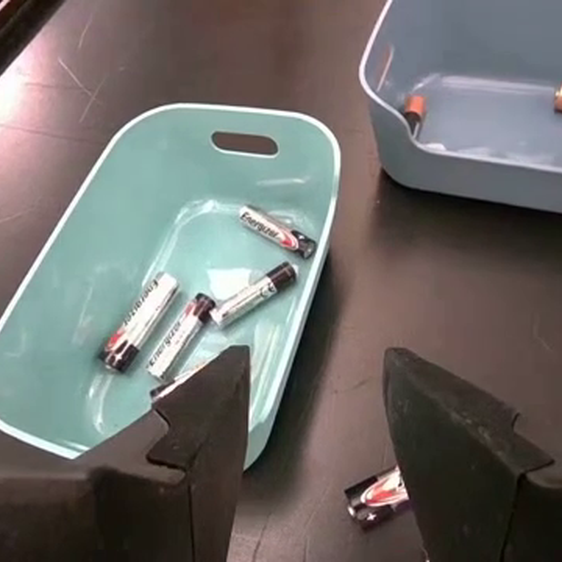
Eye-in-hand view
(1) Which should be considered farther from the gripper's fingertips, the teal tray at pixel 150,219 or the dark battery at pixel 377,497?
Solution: teal tray
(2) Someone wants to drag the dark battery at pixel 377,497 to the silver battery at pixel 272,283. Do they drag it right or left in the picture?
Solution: left
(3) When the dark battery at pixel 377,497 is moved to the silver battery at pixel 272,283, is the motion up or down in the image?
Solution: up
